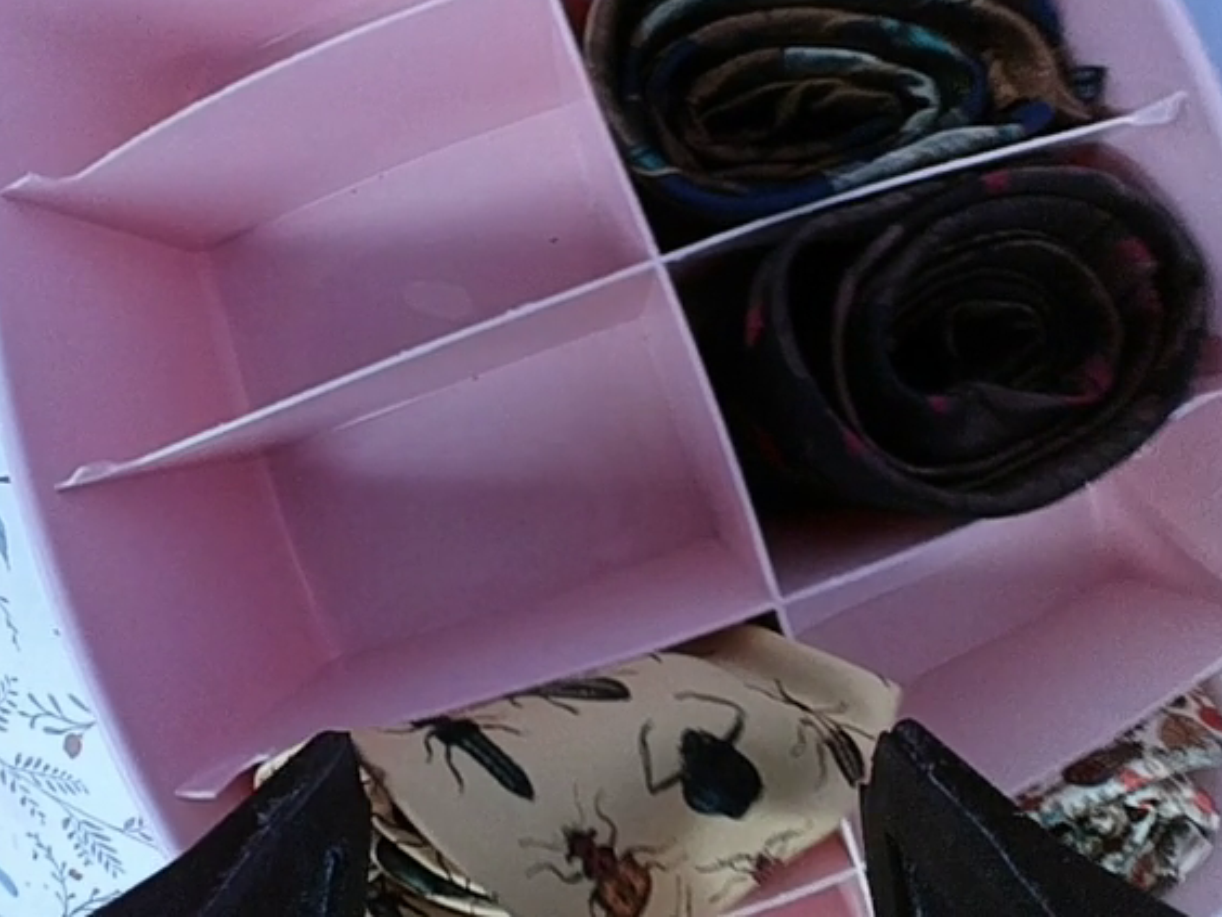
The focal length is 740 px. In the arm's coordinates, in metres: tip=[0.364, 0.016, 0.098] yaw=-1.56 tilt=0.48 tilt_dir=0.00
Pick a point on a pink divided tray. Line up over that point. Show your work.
Pink divided tray: at (367, 430)
Where the gripper would land: (617, 741)
Offset right in the image ≈ -0.061 m
Offset up in the image ≈ 0.048 m
Image right, in the arm's axes = (cos(yaw), sin(yaw)) = (cos(-1.56), sin(-1.56)) = (0.011, -1.000)
Image up, in the arm's axes = (-sin(yaw), cos(yaw)) = (1.000, 0.011)
Move = offset right × image right + offset up × image up = -0.061 × (0.011, -1.000) + 0.048 × (1.000, 0.011) = (0.047, 0.062) m
Target = tip + move = (0.364, 0.016) + (0.047, 0.062) = (0.411, 0.078) m
Distance to move = √(0.047² + 0.062²) = 0.078 m
Already lined up (within 0.02 m)? 0.078 ≥ 0.02, so no
